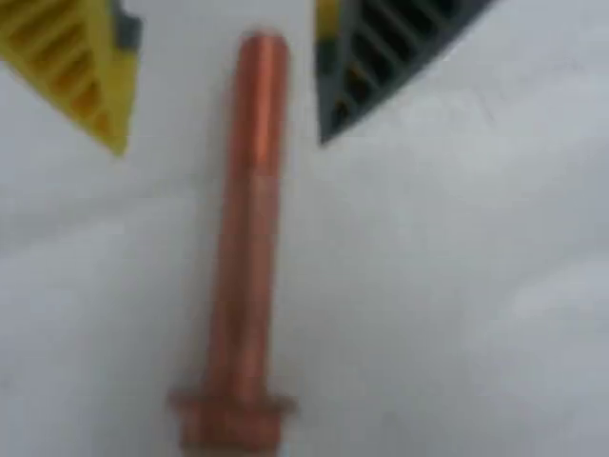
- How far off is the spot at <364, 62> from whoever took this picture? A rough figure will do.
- 8 centimetres
